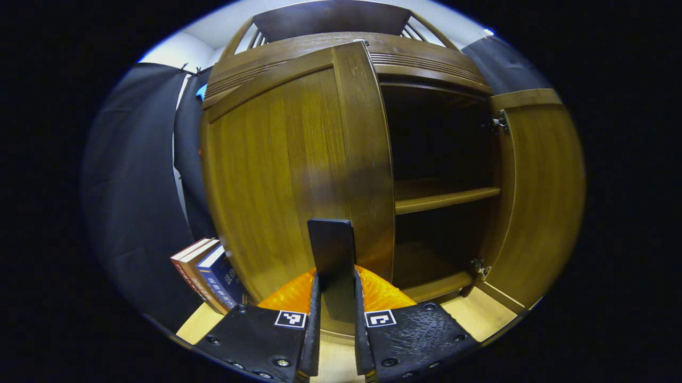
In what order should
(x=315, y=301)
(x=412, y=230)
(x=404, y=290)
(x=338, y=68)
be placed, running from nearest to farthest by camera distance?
(x=315, y=301)
(x=338, y=68)
(x=404, y=290)
(x=412, y=230)

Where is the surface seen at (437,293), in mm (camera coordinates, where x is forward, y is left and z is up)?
(296, -236, -273)

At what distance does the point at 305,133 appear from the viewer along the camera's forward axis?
13.8 cm

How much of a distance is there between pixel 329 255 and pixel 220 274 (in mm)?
329

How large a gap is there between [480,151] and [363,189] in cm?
34.5

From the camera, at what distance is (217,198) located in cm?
20.4

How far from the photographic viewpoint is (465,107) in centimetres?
25.7

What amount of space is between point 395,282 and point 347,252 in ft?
1.238

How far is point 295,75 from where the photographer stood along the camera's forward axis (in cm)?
12.2

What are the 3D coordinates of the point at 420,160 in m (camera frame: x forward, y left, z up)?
(0.518, -0.271, 0.128)

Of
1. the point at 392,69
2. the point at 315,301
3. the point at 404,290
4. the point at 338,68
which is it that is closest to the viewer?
the point at 315,301

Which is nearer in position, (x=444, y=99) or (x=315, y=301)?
(x=315, y=301)

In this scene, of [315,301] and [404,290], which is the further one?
[404,290]

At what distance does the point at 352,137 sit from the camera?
130mm

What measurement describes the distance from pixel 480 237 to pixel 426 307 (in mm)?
392

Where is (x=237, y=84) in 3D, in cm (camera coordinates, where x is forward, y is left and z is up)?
(17.4, 15.9, 19.5)

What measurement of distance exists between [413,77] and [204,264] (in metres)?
0.540

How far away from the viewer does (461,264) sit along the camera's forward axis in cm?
36.5

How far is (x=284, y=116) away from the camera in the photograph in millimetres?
139

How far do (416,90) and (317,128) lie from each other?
0.208 m

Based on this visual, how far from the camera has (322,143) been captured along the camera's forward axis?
0.137 m

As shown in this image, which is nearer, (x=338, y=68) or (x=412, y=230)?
(x=338, y=68)

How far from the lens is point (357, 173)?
0.137 meters
